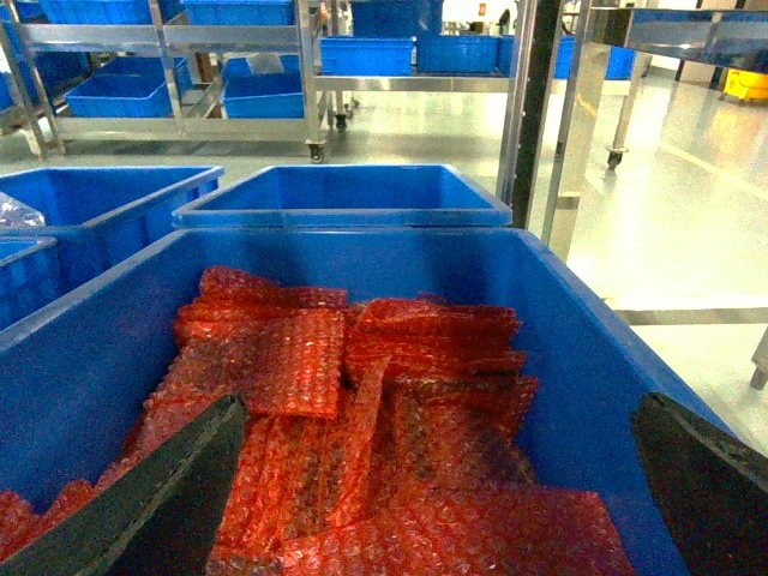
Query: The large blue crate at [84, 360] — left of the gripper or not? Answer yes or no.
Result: yes
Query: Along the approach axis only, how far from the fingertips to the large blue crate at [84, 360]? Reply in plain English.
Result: That'd be 16.1 centimeters.
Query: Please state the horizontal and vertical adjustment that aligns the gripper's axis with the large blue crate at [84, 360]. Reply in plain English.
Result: You'd move 20.7 centimeters left and 11.5 centimeters down.
